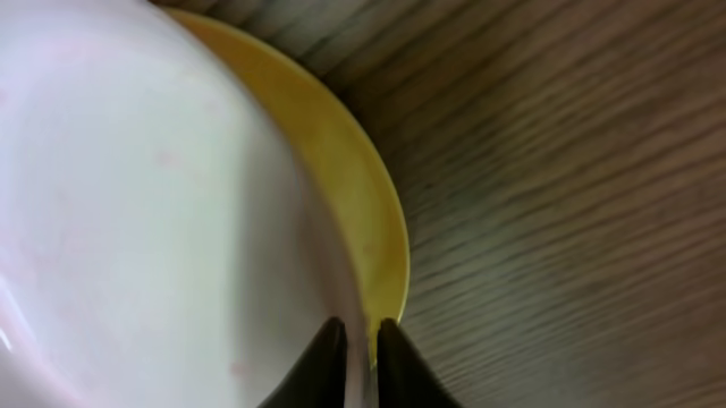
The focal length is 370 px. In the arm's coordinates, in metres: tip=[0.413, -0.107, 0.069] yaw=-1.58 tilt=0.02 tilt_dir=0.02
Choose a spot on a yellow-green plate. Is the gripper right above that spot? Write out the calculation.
Yellow-green plate: pixel (354, 193)
Where the gripper would land: (360, 230)
Error right in the image ≈ -0.002 m
Error up in the image ≈ 0.016 m
Image right, in the arm's axes = (cos(yaw), sin(yaw)) = (cos(-1.58), sin(-1.58)) = (-0.009, -1.000)
Image up, in the arm's axes = (-sin(yaw), cos(yaw)) = (1.000, -0.009)
Move = error right × image right + error up × image up = -0.002 × (-0.009, -1.000) + 0.016 × (1.000, -0.009) = (0.016, 0.002) m
Target = tip + move = (0.413, -0.107) + (0.016, 0.002) = (0.429, -0.105) m
Length of the move = √(0.016² + 0.002²) = 0.016 m
Lined up (within 0.02 m)? 0.016 < 0.02, so yes
